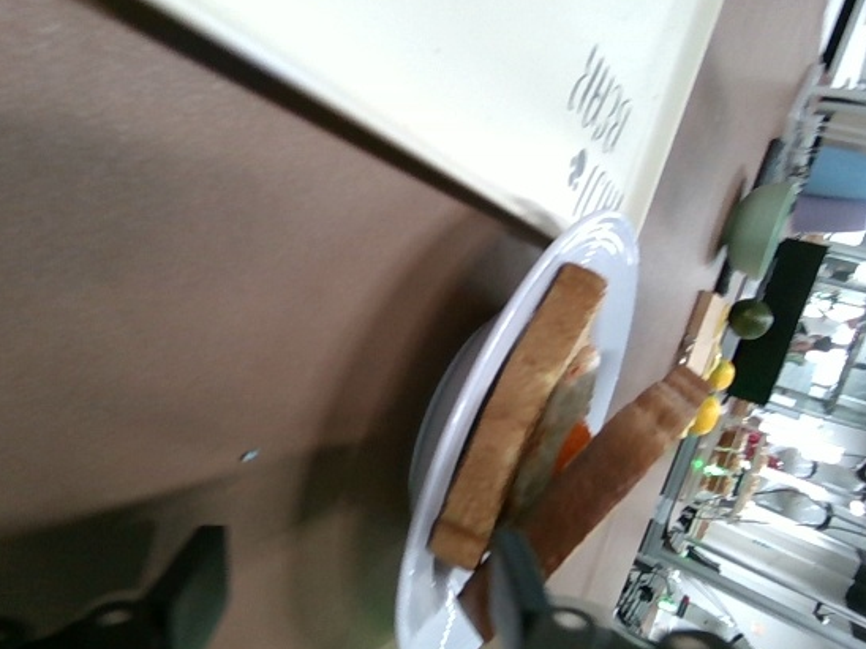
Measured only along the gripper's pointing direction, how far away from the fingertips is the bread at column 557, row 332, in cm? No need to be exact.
6 centimeters
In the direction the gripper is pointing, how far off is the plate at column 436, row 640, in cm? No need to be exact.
8 centimeters
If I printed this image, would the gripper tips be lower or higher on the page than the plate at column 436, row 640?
higher
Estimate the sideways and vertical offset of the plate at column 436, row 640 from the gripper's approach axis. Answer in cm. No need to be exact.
3 centimeters to the right, 7 centimeters down
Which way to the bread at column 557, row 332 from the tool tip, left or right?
right
